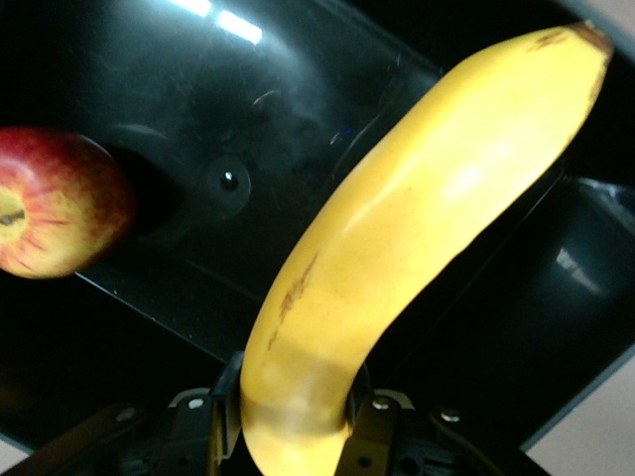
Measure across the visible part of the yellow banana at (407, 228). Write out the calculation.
Real span ≈ 15.3 cm
Opposite edges: (249, 451), (550, 29)
Span in the image = √((550 - 249)² + (451 - 29)²) = 518 px
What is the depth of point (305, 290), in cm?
10.7
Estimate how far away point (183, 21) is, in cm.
19.6
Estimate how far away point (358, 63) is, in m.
0.193
